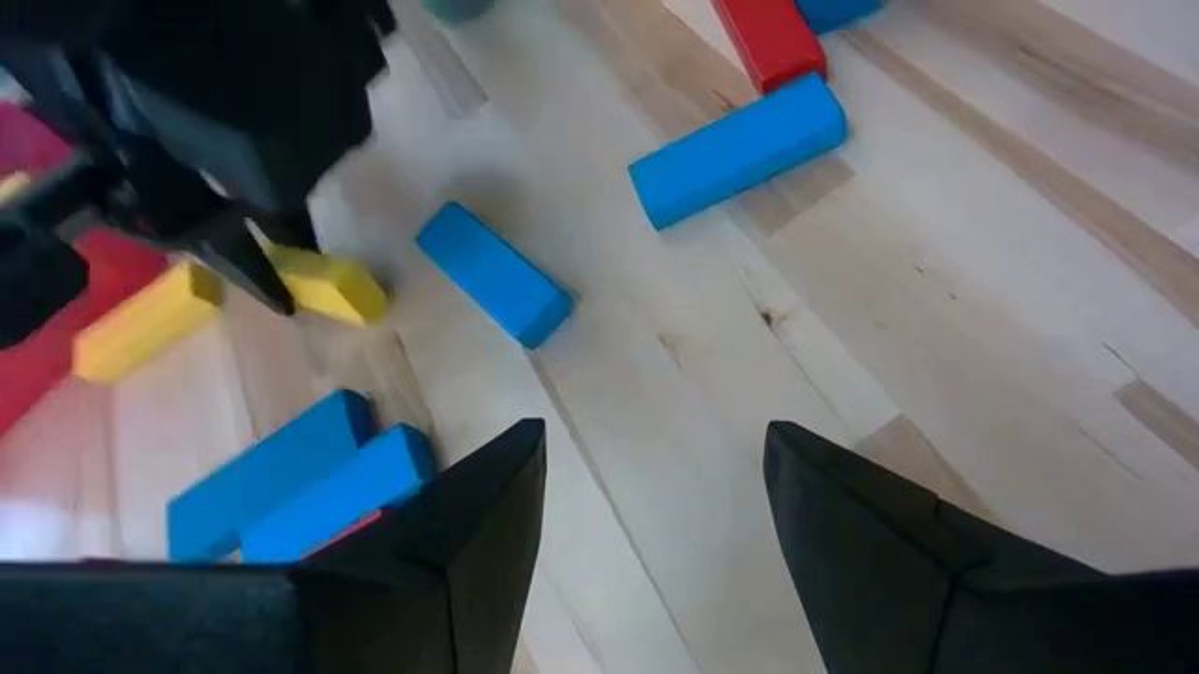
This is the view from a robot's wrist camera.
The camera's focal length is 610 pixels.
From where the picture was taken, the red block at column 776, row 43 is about 223 millimeters away.
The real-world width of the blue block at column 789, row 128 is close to 26 millimeters.
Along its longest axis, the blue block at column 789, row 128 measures 74 millimeters.
